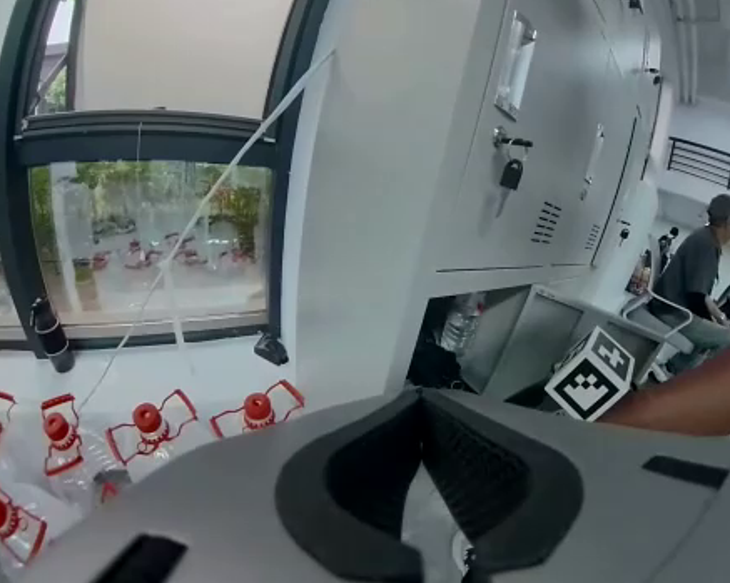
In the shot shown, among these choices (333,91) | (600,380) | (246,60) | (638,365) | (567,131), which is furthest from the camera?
(246,60)

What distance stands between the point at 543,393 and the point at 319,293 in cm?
41.3

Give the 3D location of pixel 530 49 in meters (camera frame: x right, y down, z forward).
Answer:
(0.158, -0.249, 0.154)

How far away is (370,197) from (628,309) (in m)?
1.742

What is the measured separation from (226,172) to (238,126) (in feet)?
1.062

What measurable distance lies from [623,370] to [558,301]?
0.204 m

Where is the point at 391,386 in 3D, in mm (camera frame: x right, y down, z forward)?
(31, 119, 306)

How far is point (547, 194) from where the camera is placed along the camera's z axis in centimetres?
27.4

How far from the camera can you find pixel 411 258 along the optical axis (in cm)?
23.4

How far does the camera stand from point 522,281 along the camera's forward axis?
13.43 inches

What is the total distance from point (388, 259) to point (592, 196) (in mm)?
454

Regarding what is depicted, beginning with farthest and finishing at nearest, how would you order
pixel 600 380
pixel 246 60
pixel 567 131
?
pixel 246 60 > pixel 567 131 > pixel 600 380

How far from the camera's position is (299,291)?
64.5 centimetres

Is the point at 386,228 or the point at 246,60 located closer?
the point at 386,228

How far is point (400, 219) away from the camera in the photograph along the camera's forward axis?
0.807 ft

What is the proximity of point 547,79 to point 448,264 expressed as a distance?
9.89 inches

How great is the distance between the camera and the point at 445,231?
22.3cm

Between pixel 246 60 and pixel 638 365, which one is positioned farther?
pixel 246 60

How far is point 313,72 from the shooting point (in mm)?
422

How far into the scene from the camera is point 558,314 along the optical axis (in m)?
0.362

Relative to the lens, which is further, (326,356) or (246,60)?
(246,60)

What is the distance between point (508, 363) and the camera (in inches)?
17.80

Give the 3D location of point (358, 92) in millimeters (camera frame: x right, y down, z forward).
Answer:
(-21, -295, 316)
